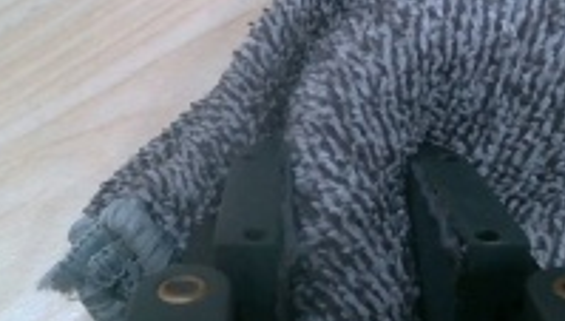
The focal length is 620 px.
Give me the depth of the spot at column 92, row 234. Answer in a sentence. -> Seen from the camera, the spot at column 92, row 234 lies at a depth of 3.8 in.
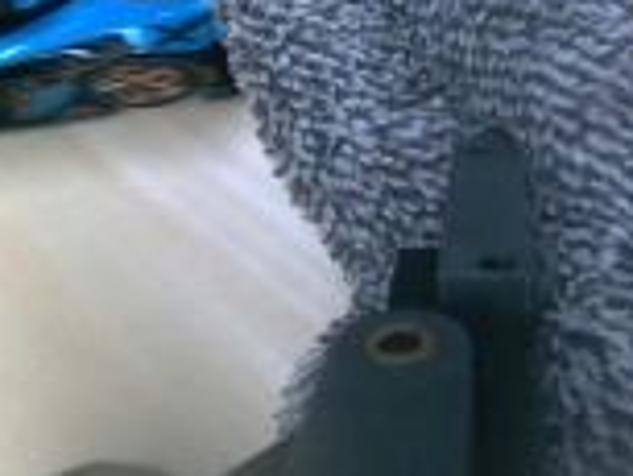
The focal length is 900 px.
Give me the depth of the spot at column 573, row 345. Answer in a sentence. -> Seen from the camera, the spot at column 573, row 345 lies at a depth of 3.4 in.
